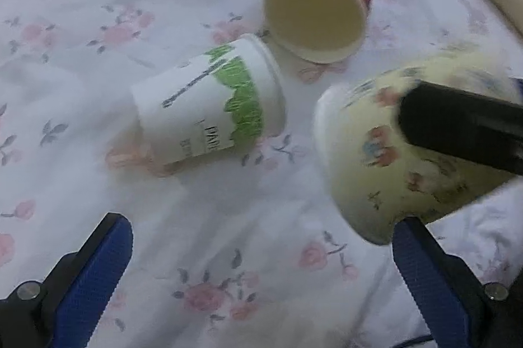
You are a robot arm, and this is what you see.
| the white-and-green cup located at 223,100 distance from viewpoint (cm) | 18.8 |
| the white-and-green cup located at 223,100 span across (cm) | 5.6 |
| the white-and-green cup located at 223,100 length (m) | 0.081 |
